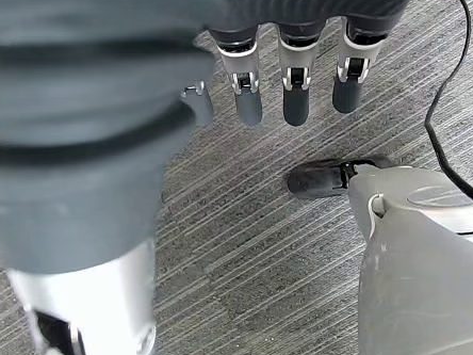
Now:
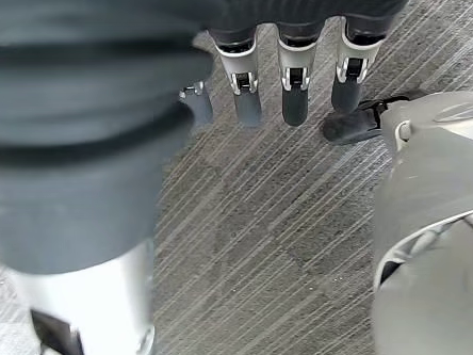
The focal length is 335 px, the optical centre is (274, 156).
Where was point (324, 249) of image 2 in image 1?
[261, 304]
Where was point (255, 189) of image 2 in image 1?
[200, 224]
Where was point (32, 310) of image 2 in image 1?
on the gripper
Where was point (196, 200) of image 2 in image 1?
hidden
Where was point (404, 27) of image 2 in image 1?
[380, 100]
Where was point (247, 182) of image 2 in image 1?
[194, 215]
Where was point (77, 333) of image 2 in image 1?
on the gripper
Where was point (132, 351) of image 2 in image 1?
on the gripper
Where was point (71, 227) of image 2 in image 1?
on the gripper
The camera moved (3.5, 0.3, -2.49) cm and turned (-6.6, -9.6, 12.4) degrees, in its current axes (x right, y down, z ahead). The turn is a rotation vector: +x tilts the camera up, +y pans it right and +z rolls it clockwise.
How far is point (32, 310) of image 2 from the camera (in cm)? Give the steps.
Match in image 1: it moves with the camera, so can't triangulate
Estimated depth: about 5.7 cm
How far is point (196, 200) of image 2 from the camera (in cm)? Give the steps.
Match in image 1: hidden, so can't triangulate
Estimated depth: about 77.4 cm
